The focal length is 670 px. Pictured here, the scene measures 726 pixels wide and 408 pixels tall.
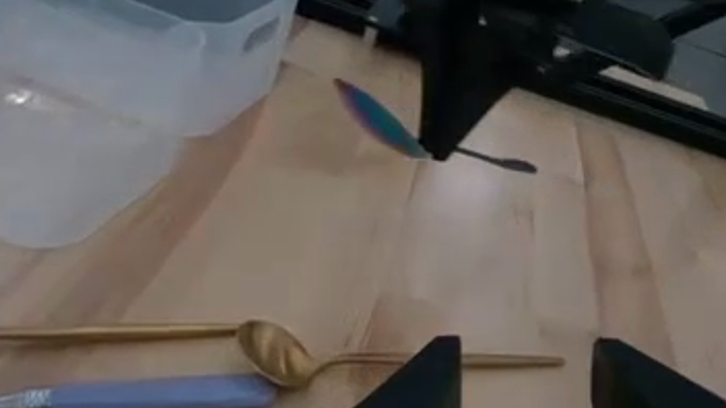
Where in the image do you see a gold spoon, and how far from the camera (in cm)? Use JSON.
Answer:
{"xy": [275, 353], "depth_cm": 30.3}

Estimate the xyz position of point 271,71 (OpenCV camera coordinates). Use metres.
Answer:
(-0.065, -0.098, 0.526)

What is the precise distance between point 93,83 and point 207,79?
80 millimetres

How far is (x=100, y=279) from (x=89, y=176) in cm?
8.8

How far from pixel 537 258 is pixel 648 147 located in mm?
287

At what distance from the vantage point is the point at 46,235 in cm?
36.0

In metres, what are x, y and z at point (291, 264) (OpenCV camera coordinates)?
(-0.038, 0.034, 0.382)

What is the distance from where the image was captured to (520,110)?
64.6 centimetres

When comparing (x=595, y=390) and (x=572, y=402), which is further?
(x=572, y=402)

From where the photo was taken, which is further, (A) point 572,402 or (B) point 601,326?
(B) point 601,326

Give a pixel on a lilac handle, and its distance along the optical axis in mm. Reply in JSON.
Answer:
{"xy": [157, 396], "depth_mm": 286}

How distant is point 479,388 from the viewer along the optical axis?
1.096 feet

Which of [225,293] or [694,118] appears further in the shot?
[694,118]

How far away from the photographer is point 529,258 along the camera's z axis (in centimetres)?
43.9

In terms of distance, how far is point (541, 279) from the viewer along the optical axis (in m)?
0.422

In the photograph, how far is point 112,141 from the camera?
44.1cm

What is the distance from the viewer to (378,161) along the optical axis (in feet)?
1.628

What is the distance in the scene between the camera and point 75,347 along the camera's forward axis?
308mm

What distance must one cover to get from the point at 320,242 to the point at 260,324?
98mm
